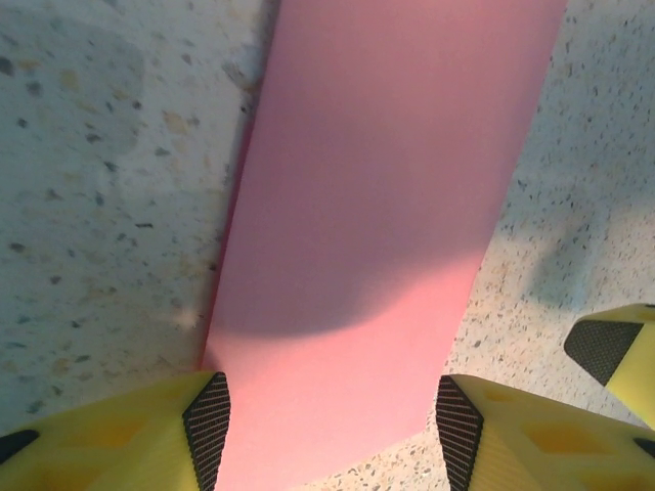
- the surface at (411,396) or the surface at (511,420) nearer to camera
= surface at (511,420)
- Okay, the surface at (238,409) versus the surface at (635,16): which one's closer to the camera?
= surface at (238,409)
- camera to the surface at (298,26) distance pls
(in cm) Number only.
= 8.5
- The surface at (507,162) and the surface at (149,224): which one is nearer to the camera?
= surface at (149,224)
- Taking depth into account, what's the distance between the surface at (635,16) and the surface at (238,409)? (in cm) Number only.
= 20.2
